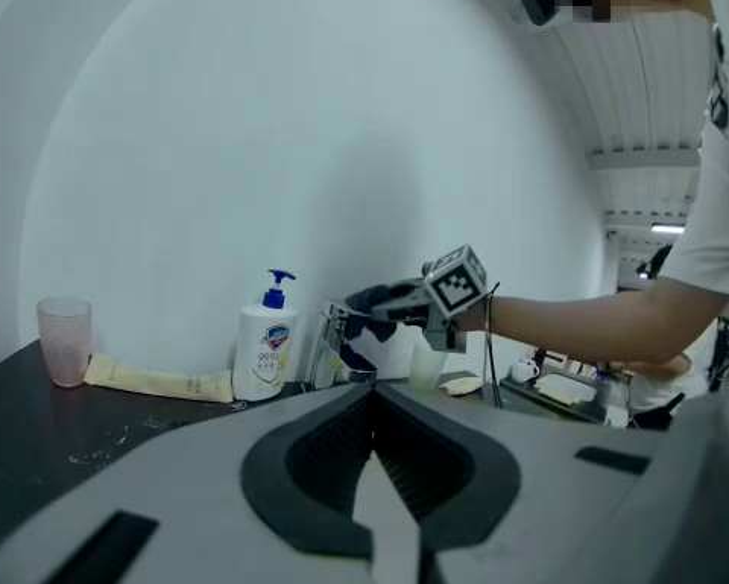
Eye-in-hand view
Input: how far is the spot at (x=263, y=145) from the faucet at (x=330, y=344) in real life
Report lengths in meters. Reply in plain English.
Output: A string stretched from the faucet at (x=330, y=344) to the spot at (x=263, y=145) would measure 0.354 meters.
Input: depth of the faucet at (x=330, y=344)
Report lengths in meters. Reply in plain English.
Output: In camera coordinates, the faucet at (x=330, y=344) has a depth of 0.362 meters.
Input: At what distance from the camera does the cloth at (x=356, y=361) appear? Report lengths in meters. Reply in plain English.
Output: From where the picture was taken, the cloth at (x=356, y=361) is about 0.321 meters away.
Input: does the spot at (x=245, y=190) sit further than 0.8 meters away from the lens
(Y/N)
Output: N
